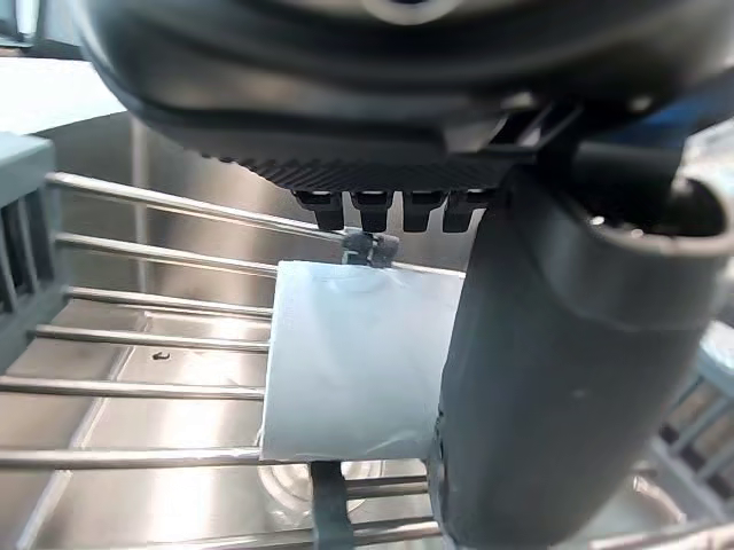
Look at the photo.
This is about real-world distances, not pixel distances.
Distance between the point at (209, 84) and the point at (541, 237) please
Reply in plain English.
The actual distance between the point at (209, 84) and the point at (541, 237) is close to 5.1 cm.
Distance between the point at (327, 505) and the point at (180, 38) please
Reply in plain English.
The actual distance between the point at (327, 505) and the point at (180, 38) is close to 10.6 cm.
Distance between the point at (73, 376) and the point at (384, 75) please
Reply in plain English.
The actual distance between the point at (73, 376) and the point at (384, 75) is close to 24.8 cm.
